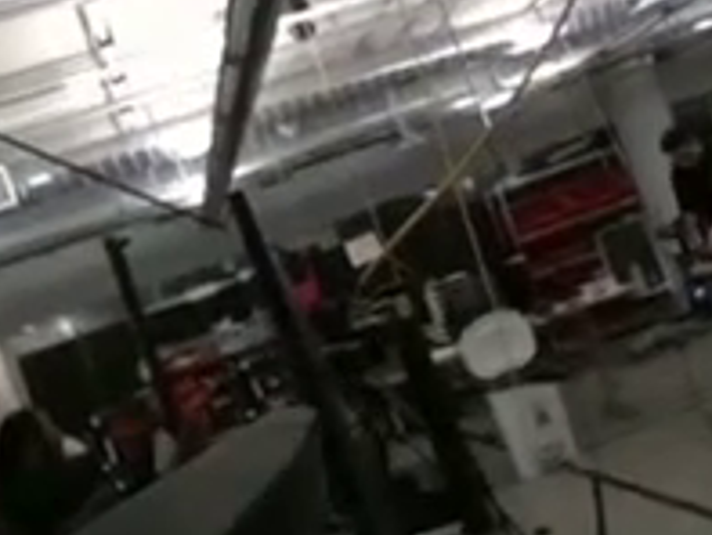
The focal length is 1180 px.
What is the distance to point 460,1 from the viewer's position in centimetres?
542.1

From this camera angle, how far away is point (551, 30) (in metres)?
5.385

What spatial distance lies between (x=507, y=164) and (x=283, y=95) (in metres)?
1.128

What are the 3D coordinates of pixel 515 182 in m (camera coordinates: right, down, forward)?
(0.778, -0.410, 5.628)

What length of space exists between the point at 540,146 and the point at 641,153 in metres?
0.491

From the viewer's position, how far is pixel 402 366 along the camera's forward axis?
1.719 m

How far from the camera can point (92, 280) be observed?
550.2cm

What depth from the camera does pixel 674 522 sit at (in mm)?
4893

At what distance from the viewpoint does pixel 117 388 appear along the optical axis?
544.2 cm

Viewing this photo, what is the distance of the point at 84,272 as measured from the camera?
550.2 cm

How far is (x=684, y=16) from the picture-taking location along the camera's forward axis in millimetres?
5498

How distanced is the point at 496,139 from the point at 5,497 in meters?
2.789

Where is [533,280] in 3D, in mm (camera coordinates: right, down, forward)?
(867, 61, 5640)

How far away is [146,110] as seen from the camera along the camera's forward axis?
5169mm

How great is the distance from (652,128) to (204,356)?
7.817 ft

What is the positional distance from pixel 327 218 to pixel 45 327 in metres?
1.362

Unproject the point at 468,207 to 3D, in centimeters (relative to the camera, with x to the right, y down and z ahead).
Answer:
(55.0, -28.7, 562.2)
